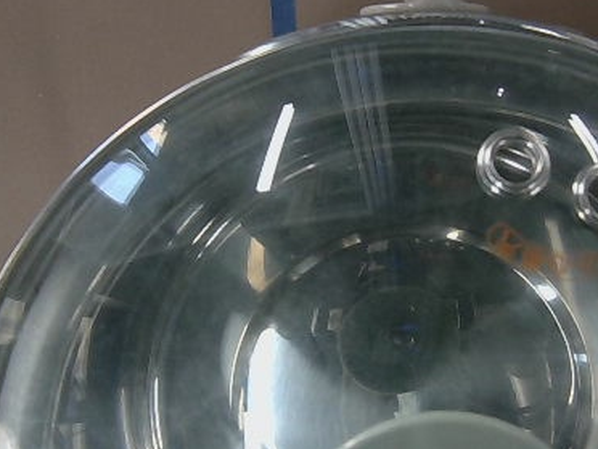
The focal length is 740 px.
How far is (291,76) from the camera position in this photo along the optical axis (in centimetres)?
18.4

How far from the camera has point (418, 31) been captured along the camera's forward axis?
6.93 inches

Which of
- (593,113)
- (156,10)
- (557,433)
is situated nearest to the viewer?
(593,113)

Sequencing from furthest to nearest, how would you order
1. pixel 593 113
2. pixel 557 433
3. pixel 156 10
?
pixel 156 10, pixel 557 433, pixel 593 113

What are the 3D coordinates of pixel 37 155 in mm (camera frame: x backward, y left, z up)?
(-321, 107, 28)

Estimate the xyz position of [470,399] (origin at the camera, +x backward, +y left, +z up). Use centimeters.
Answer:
(-23.5, -5.5, -5.7)

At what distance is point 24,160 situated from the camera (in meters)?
0.321

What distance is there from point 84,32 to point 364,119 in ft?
0.542

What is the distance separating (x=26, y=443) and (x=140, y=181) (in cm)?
7.2

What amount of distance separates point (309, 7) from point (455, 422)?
202mm

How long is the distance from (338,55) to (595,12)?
0.534 feet

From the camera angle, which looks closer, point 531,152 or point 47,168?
point 531,152

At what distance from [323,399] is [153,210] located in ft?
0.280

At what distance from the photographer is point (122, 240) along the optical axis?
0.642 ft

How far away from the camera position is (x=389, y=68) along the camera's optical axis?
0.183 meters

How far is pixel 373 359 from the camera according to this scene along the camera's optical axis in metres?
0.235

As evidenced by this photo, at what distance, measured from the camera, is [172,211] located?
7.88 inches

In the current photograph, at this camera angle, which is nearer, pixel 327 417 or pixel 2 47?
pixel 327 417

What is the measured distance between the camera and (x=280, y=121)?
193 millimetres

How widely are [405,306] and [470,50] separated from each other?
0.087 m

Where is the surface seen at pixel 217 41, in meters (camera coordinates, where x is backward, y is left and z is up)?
(-0.309, 0.032, 0.074)

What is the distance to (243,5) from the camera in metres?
0.307

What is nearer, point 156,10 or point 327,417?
point 327,417
